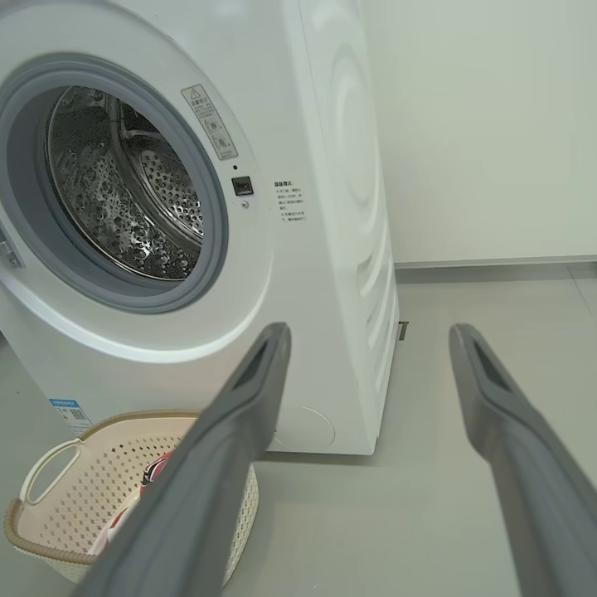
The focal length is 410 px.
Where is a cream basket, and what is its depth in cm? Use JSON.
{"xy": [64, 489], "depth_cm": 60.1}
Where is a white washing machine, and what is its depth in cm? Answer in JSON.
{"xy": [330, 207], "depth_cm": 48.4}
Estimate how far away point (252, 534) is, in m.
0.626
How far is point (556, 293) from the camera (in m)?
1.097
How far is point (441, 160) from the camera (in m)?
1.021
